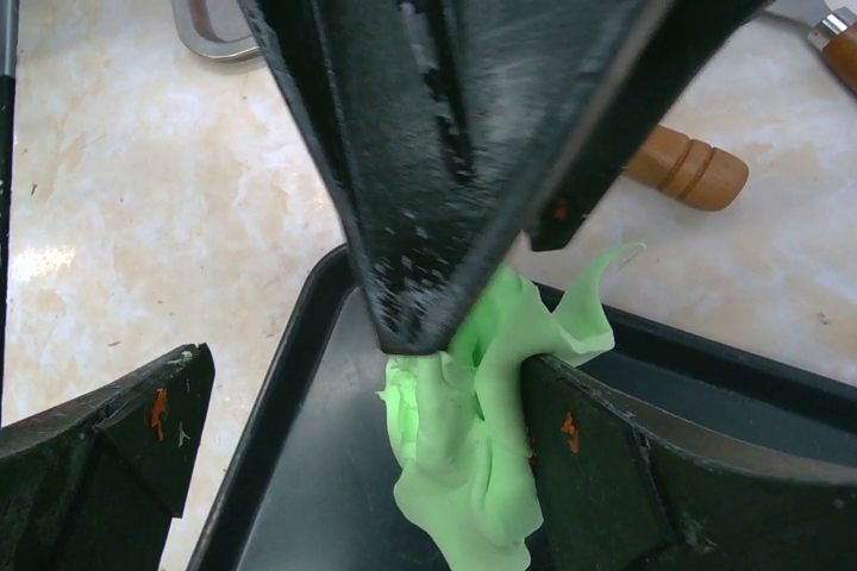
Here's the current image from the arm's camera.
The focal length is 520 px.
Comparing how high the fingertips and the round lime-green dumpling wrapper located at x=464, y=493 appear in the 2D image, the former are higher.
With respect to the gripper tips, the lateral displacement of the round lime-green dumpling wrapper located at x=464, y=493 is 3 centimetres right.
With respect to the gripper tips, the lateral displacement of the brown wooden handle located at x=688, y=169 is 16 centimetres right.
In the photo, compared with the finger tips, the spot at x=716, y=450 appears lower.
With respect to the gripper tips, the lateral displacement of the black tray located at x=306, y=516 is 3 centimetres left.
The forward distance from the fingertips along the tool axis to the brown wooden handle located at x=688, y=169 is 12 centimetres.
